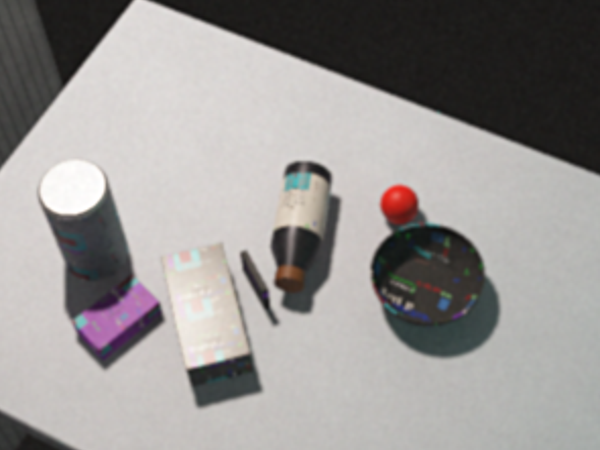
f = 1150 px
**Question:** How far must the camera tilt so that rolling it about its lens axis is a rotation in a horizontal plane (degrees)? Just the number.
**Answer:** 32

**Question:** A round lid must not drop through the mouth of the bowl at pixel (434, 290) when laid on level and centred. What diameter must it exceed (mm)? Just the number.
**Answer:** 107

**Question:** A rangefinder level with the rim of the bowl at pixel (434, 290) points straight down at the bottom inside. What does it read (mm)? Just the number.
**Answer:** 34

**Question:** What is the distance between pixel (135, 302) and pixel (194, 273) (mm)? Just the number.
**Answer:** 64

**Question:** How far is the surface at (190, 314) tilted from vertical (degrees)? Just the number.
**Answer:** 90

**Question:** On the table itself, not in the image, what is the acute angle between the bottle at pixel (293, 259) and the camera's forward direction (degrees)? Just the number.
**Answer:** 12

